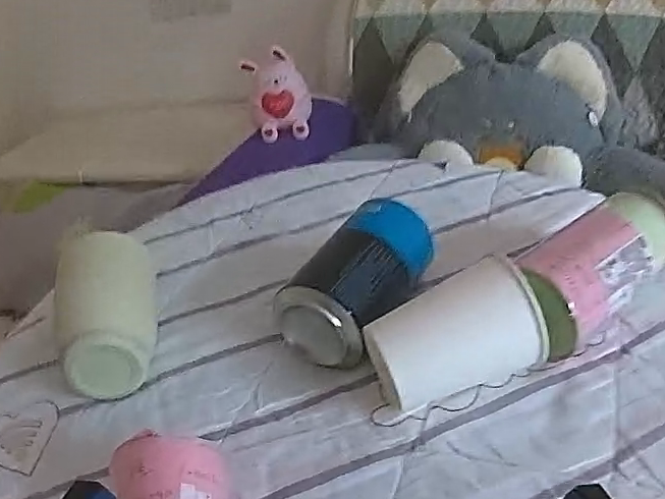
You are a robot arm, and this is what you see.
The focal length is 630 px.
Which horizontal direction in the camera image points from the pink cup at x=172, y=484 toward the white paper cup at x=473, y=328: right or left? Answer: right
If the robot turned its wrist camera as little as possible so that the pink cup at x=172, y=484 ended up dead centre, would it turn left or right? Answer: left
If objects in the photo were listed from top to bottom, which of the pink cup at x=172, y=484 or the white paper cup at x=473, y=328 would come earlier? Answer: the white paper cup
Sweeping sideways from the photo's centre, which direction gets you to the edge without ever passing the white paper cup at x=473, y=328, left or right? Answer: left
